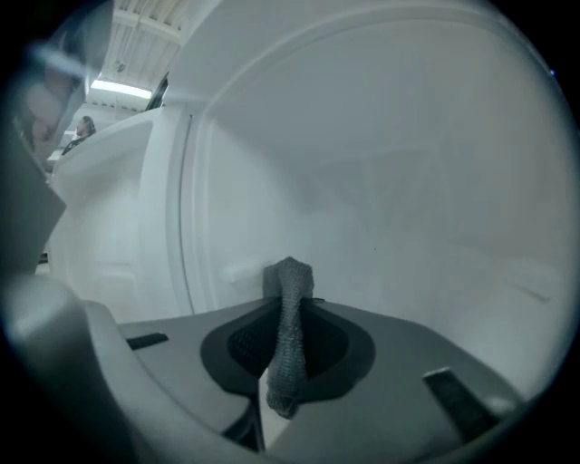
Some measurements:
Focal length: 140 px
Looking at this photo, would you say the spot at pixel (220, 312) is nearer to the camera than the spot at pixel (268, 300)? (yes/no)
yes

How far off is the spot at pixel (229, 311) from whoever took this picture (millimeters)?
70

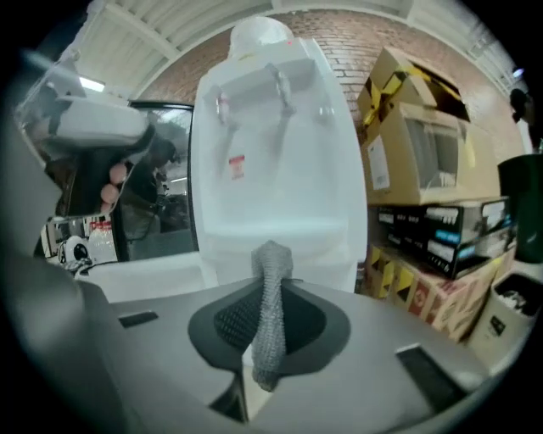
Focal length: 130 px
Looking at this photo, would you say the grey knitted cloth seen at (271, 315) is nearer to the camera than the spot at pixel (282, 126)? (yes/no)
yes

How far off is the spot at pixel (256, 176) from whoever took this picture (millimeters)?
223

